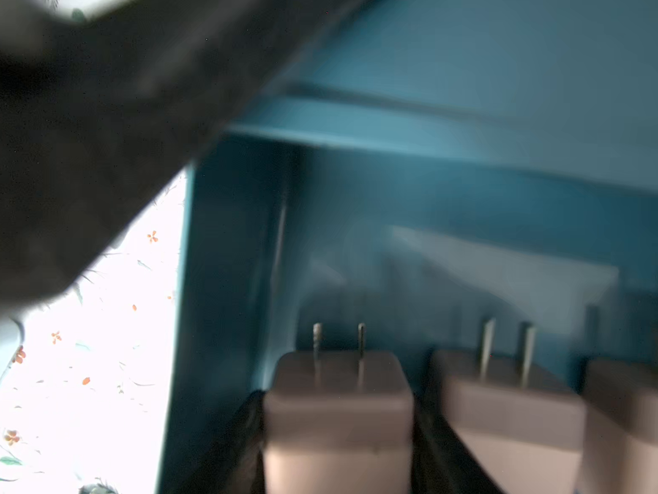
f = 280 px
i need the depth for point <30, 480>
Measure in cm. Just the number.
30

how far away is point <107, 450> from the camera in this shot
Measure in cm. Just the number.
29

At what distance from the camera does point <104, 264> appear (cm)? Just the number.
30

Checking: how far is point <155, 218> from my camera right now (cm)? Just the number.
30

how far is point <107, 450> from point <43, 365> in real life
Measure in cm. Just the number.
11

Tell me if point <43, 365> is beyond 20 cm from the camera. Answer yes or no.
yes

